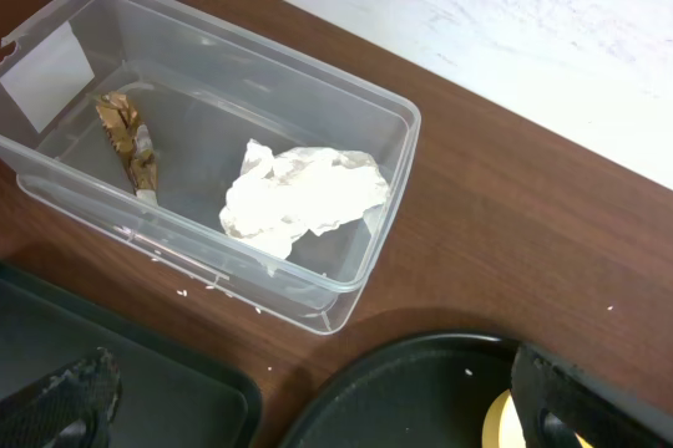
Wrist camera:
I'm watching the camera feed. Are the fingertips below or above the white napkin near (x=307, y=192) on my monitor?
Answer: Below
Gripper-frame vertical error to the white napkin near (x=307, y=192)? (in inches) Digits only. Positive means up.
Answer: -2.2
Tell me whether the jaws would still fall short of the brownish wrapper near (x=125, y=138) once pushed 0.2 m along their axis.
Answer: Yes
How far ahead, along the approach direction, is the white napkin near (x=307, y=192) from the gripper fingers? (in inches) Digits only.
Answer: 10.1
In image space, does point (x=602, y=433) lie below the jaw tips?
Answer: Yes
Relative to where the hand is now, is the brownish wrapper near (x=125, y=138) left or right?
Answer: left
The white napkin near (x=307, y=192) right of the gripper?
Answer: No
